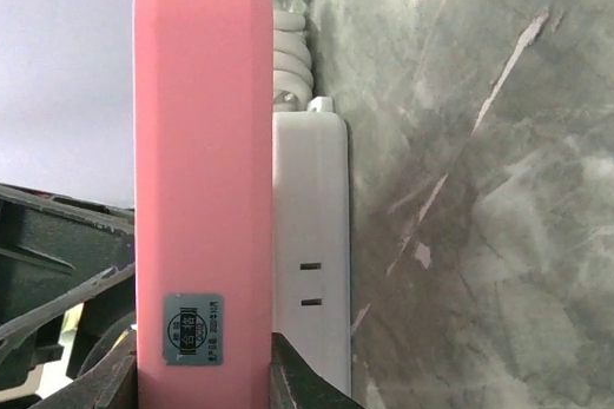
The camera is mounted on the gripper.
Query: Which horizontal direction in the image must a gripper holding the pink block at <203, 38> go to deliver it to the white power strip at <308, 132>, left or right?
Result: Right
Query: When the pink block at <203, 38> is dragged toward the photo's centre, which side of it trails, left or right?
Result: Left
